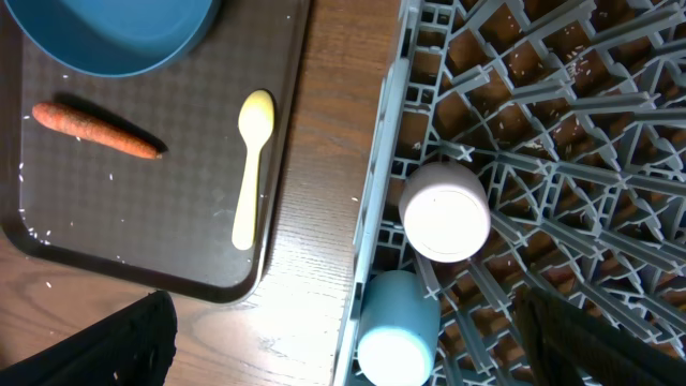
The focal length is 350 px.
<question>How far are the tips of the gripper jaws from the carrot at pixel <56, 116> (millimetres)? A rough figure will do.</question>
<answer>382 millimeters</answer>
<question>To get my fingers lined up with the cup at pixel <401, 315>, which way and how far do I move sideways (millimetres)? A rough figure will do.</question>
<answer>47 millimeters right</answer>
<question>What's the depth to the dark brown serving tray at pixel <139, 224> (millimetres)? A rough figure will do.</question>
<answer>372 millimeters</answer>
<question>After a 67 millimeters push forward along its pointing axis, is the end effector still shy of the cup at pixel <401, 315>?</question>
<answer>yes</answer>
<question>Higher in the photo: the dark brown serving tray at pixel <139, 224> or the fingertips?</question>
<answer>the dark brown serving tray at pixel <139, 224></answer>
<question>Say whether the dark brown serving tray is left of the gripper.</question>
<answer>yes</answer>
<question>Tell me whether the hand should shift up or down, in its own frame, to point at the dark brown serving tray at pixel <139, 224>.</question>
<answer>down</answer>
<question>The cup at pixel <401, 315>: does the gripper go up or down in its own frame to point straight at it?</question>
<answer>down</answer>
